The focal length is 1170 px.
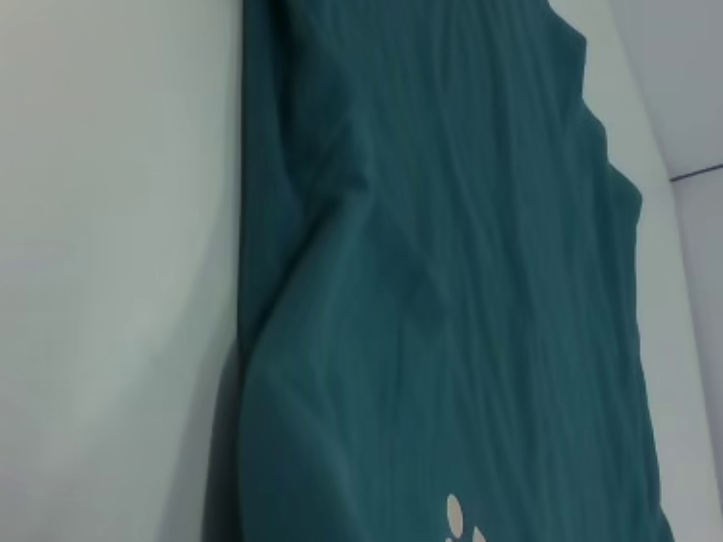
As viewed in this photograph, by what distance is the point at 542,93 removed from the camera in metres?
0.67

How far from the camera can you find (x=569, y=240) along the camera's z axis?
25.32 inches

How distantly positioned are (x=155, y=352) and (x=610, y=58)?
873mm

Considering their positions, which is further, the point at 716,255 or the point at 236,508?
the point at 716,255

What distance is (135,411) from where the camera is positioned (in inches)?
8.17

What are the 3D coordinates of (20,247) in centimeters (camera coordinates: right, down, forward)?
(-5.5, -0.4, 18.7)

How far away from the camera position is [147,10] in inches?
9.94

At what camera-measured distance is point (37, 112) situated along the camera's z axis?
7.95 inches

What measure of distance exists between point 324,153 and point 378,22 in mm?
128

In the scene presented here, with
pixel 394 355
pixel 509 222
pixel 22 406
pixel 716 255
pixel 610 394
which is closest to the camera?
pixel 22 406

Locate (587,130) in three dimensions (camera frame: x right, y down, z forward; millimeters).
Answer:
(141, -88, 762)

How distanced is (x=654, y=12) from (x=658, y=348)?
1.235 feet

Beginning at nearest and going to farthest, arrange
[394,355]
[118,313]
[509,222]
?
[118,313] → [394,355] → [509,222]

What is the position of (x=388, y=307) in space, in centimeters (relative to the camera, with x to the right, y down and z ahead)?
(0.8, 1.0, 33.1)

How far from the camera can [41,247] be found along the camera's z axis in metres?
0.19

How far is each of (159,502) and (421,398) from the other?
0.488ft

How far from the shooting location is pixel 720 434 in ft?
3.59

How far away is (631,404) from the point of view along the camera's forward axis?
0.68 meters

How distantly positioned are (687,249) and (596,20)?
0.32m

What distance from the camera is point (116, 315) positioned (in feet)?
0.69

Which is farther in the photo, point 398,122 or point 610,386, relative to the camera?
point 610,386

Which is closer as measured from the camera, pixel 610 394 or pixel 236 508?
pixel 236 508

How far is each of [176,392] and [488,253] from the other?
268mm
